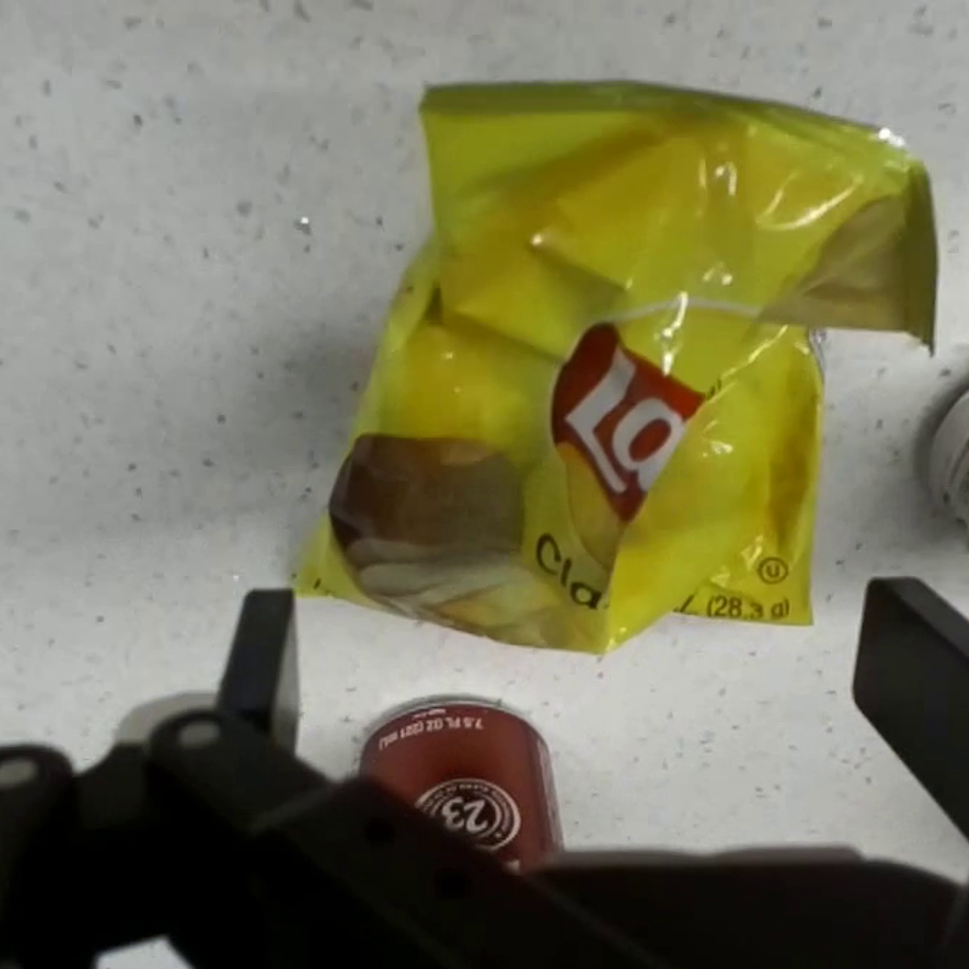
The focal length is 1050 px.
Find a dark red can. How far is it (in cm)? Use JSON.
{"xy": [458, 753], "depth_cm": 28.5}
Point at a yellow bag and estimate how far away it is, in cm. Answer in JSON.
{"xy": [573, 491], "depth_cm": 19.7}
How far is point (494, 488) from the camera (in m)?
0.205
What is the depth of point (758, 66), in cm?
19.2
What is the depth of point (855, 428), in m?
0.243
